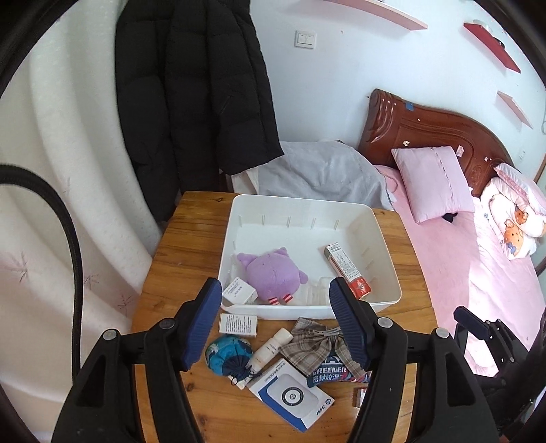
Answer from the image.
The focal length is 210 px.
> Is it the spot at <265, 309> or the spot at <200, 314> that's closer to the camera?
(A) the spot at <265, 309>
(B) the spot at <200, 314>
B
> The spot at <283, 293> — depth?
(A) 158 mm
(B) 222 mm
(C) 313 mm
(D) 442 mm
C
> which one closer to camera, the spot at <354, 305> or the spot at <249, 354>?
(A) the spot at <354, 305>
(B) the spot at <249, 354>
A
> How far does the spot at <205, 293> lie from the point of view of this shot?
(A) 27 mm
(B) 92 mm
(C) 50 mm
B
